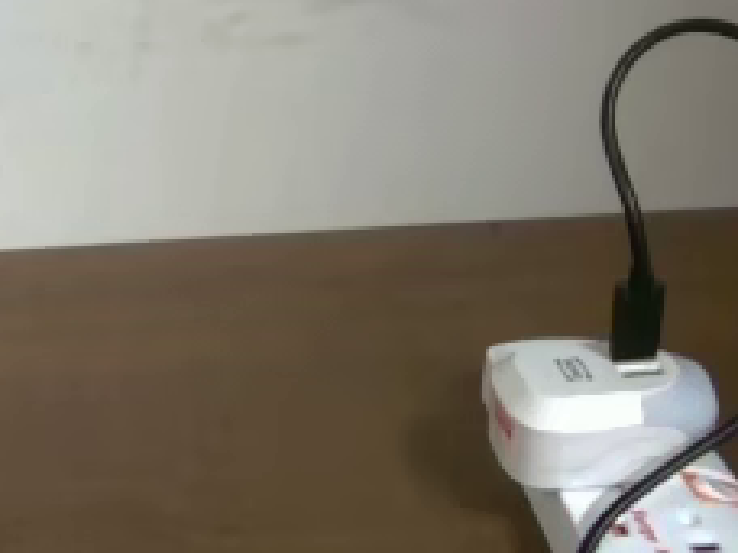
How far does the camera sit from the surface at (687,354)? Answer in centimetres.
About 52.4 centimetres.
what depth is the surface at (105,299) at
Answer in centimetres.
About 55.2 centimetres.
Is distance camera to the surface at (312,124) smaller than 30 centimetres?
Nope.
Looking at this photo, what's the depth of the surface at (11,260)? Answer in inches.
About 23.3 inches.
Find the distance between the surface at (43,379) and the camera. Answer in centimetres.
About 47.5 centimetres.
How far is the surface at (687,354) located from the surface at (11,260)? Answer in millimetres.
About 361 millimetres.
